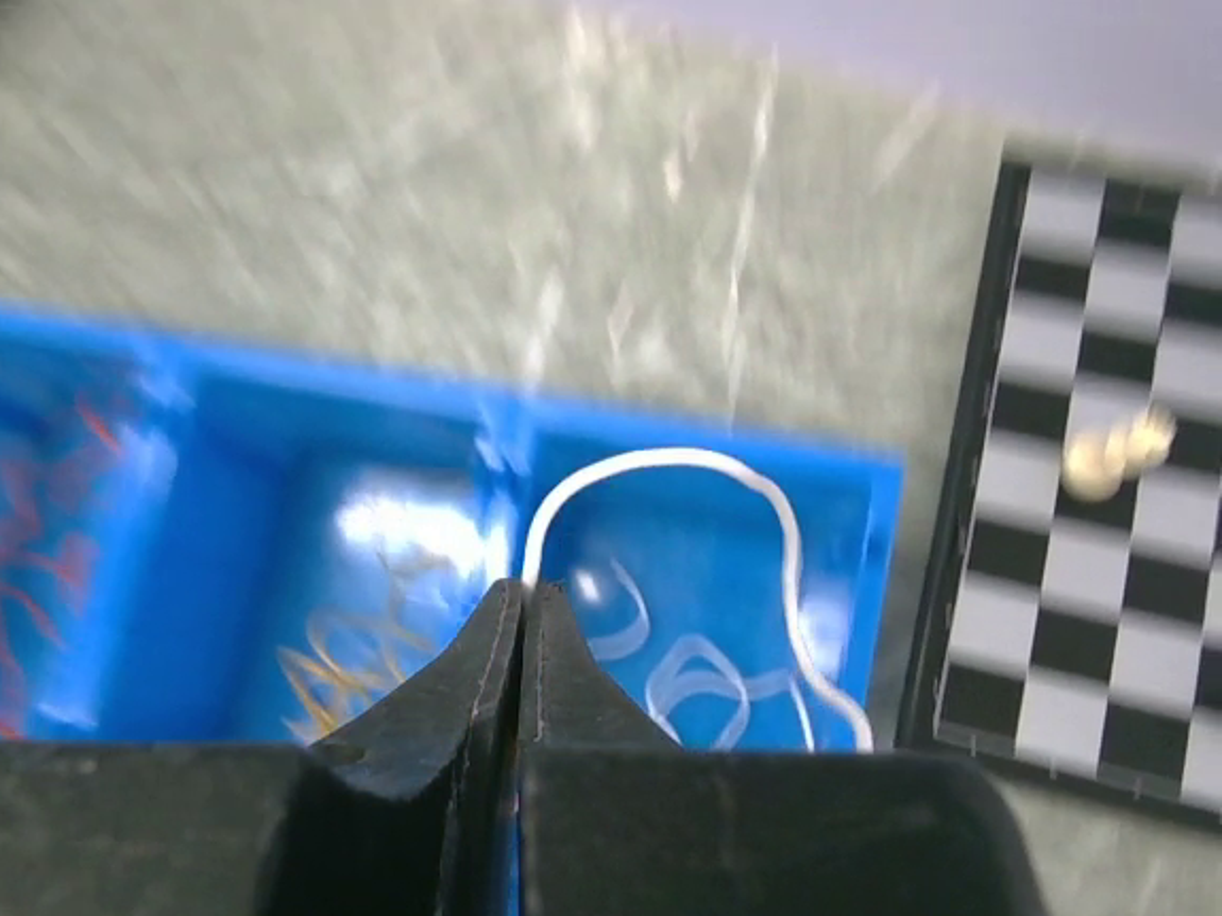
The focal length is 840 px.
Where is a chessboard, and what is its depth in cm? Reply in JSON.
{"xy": [1067, 634], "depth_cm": 38.4}
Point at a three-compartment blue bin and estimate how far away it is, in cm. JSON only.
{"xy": [139, 532], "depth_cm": 34.2}
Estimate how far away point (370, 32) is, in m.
0.511
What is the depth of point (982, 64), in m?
0.436
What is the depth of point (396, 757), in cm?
7.4
